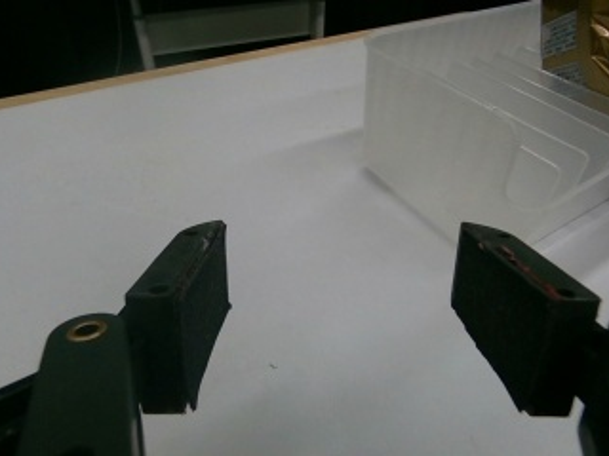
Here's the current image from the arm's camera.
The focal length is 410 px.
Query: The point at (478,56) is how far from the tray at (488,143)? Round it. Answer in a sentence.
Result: The distance is about 16 cm.
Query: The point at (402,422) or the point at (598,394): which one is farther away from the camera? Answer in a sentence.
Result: The point at (402,422) is the farther one.
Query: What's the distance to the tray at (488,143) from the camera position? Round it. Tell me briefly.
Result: Around 20 cm.
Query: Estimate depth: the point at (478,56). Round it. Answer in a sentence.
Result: The depth is 32 cm.
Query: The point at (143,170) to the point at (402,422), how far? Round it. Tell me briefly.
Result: Best guess: 25 cm.
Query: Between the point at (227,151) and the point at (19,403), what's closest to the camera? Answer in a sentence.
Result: The point at (19,403) is closest.
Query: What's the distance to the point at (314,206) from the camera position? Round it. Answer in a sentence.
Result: That's 28 cm.
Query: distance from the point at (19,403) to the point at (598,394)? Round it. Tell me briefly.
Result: Approximately 9 cm.
